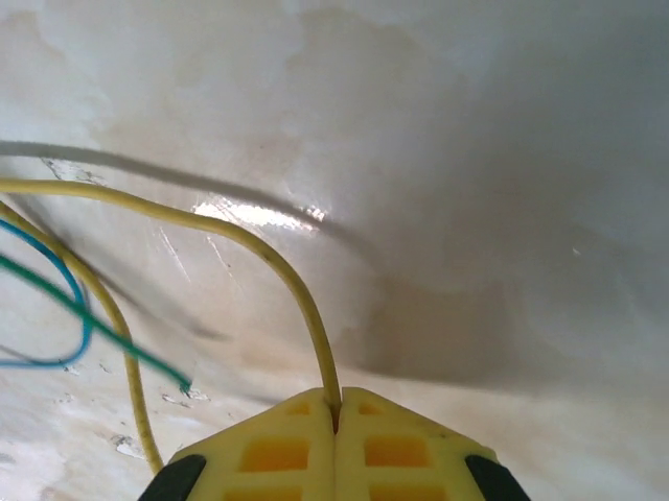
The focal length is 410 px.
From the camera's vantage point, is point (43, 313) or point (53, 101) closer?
point (53, 101)

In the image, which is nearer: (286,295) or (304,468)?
(304,468)

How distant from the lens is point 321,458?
0.063 m

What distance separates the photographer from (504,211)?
0.071m

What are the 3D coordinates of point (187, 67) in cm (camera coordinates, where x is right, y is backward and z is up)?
(-2.6, -7.2, 3.3)

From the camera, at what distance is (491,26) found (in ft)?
0.189

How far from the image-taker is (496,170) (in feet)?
0.222

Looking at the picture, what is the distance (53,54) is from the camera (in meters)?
0.078

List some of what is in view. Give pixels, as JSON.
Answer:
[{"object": "yellow cable", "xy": [262, 252]}]

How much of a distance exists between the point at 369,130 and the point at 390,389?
6.3 cm

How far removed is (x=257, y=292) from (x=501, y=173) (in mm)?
58

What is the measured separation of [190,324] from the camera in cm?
10.8

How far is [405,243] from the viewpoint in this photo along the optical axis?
0.079 metres

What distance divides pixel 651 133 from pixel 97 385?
0.160 metres

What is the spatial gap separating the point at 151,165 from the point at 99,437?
12.6 centimetres

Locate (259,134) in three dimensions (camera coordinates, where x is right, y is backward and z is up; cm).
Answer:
(-1.4, -7.5, 2.2)

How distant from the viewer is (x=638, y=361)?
0.079 meters
